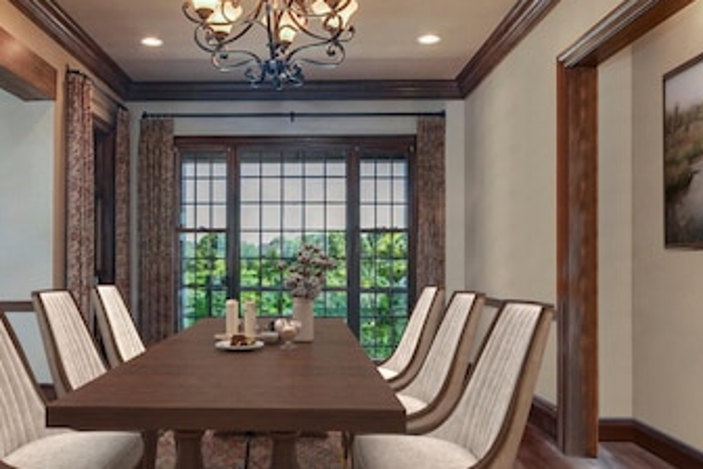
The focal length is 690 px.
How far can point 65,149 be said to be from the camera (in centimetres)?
486

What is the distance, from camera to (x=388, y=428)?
1.65 metres

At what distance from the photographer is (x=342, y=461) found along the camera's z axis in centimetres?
375

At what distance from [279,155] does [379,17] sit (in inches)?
84.1

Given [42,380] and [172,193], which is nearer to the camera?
[42,380]

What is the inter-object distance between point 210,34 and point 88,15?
196 centimetres

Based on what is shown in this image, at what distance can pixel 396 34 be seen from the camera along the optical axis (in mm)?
5241

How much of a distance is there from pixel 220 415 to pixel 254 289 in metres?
4.94

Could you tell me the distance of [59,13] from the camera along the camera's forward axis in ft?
14.7

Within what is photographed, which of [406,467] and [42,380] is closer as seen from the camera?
[406,467]

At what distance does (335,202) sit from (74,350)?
4016 mm

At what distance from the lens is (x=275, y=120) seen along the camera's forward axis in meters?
6.59

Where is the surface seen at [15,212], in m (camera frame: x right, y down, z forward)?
(-2.40, -0.16, 4.68)

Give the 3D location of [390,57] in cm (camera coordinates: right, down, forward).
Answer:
(30, -147, 582)

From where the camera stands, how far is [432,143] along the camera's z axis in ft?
21.7

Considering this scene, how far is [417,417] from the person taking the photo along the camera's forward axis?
9.08 feet

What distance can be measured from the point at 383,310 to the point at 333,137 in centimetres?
175

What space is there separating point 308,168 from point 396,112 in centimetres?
100

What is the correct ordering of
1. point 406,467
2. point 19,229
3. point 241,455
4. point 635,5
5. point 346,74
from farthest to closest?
point 346,74 → point 19,229 → point 241,455 → point 635,5 → point 406,467

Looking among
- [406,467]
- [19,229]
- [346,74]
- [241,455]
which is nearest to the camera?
[406,467]

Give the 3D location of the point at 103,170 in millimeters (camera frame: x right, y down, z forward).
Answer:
(-2245, -575, 6012)

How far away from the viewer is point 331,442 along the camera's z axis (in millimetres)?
4165

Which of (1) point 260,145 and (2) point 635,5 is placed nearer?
(2) point 635,5
